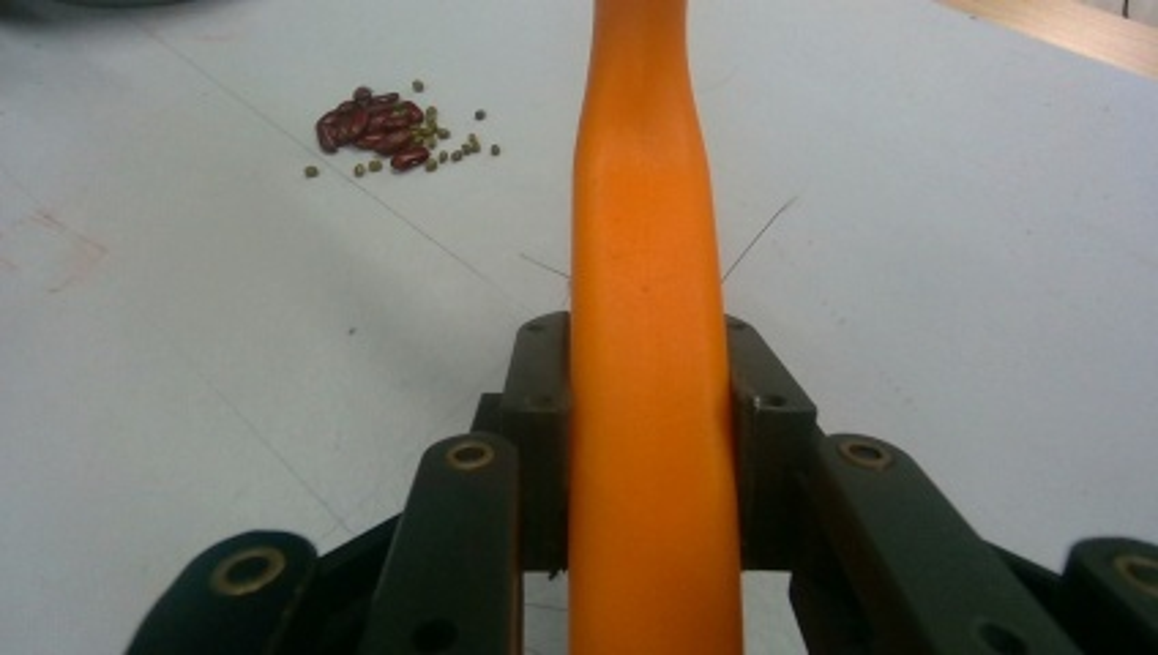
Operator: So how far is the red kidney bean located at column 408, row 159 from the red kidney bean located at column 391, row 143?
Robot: 1.1 centimetres
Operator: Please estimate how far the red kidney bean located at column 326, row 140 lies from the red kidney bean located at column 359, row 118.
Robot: 1.7 centimetres
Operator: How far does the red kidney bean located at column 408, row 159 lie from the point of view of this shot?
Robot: 25.3 centimetres
